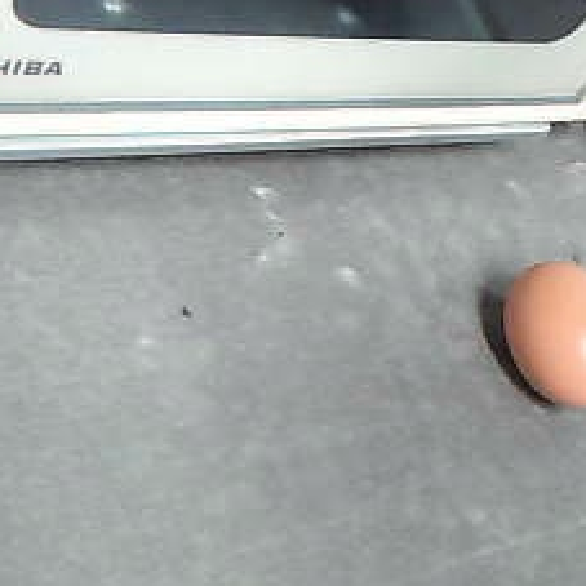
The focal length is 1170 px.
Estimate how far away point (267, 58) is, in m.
0.384
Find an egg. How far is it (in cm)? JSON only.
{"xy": [561, 316], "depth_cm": 43.9}
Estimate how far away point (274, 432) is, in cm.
39.0
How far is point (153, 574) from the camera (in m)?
0.346
